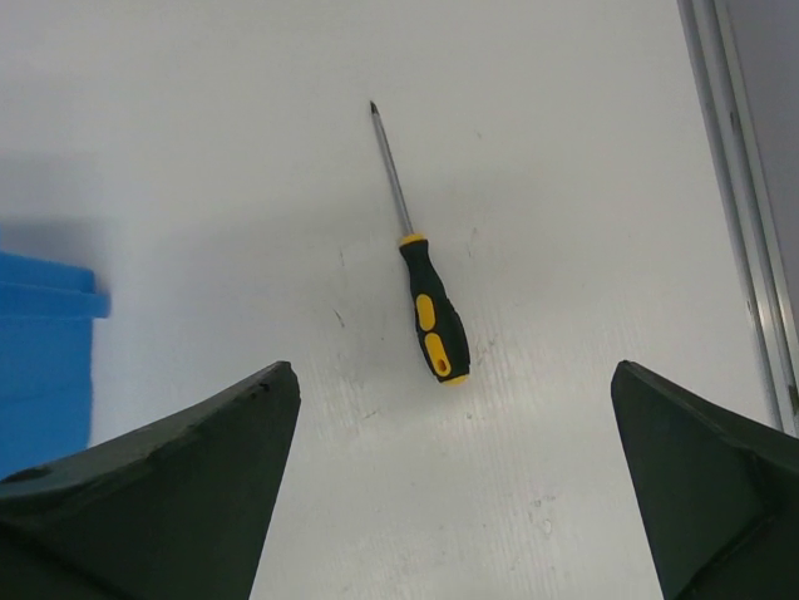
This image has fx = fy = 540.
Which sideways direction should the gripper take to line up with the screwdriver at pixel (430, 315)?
left
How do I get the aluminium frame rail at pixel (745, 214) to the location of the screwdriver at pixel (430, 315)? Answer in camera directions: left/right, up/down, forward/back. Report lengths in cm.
left 23.8, down 7.7, back 6.4
